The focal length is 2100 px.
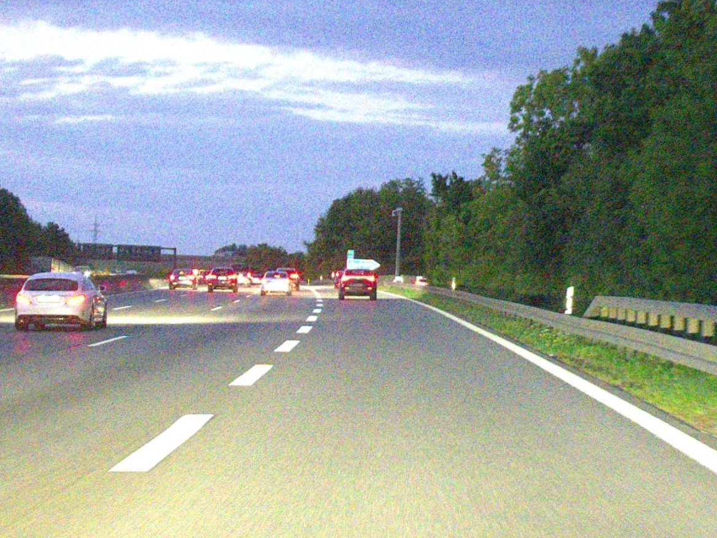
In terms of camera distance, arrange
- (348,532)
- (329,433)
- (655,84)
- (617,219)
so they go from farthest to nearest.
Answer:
1. (617,219)
2. (655,84)
3. (329,433)
4. (348,532)

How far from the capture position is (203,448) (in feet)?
59.4

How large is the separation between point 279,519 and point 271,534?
83cm

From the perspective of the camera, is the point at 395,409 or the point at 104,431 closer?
the point at 104,431

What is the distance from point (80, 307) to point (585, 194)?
2332cm

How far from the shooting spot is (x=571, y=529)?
12.5 meters

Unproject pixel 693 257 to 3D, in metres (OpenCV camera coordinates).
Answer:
(6.92, -0.23, 43.30)

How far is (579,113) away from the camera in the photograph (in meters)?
70.6

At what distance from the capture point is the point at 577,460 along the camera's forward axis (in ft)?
55.8

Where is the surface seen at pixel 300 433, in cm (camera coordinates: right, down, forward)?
(-54, 152, 1966)

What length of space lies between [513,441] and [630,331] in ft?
47.1

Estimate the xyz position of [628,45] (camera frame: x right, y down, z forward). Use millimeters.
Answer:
(7961, -6542, 61785)

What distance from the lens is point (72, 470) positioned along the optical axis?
16.2 metres

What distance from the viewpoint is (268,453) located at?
1736 cm

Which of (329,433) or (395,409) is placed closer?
(329,433)

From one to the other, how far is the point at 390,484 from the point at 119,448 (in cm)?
372

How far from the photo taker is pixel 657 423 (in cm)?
2091

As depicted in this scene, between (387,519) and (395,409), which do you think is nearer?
(387,519)

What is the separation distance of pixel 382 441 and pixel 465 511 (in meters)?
5.44

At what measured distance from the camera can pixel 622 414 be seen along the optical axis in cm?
2234

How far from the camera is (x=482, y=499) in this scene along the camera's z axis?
14.1m

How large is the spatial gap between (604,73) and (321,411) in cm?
5113

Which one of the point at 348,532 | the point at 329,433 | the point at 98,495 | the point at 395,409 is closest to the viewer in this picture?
the point at 348,532
